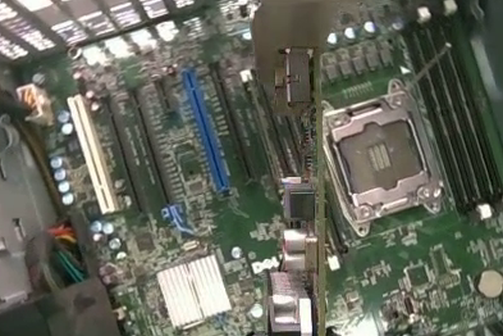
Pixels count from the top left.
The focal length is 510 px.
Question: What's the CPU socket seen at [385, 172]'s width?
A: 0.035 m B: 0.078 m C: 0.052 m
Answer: B

